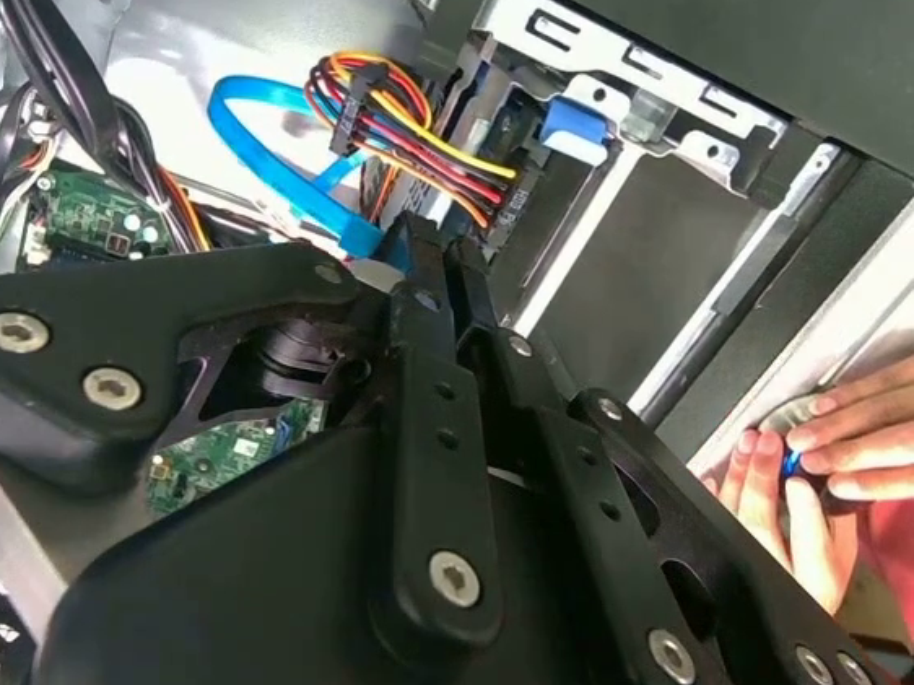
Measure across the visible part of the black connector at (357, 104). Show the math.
Physical span ≈ 2.6 cm
Endpoints: (336, 154), (375, 64)
Span in pixels = √((375 - 336)² + (154 - 64)²) = 98 px
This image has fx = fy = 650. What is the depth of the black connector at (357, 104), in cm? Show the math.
Depth = focal length · physical span / span in pixels = 650 · 2.6 / 98 = 17.2 cm
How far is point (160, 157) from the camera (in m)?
0.317
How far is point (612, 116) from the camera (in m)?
0.162
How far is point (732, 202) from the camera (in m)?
0.202
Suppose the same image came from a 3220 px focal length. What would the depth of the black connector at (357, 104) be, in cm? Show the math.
Depth = focal length · physical span / span in pixels = 3220 · 2.6 / 98 = 85.4 cm
